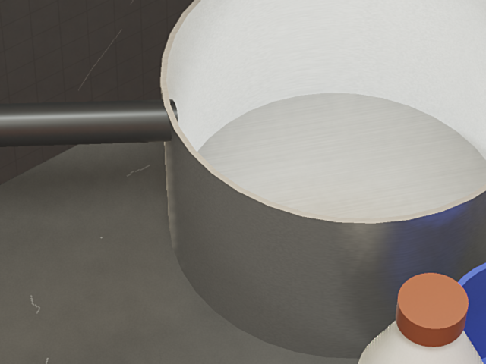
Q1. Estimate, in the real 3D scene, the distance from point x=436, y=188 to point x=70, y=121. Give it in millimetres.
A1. 238

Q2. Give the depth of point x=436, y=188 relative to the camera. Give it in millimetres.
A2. 1119

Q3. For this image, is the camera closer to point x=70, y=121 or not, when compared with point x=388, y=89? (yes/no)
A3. Yes

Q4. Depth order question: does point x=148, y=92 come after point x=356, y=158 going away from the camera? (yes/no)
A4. Yes

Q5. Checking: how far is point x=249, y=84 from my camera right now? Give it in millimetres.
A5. 1140

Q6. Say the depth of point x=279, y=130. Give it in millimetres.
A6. 1146

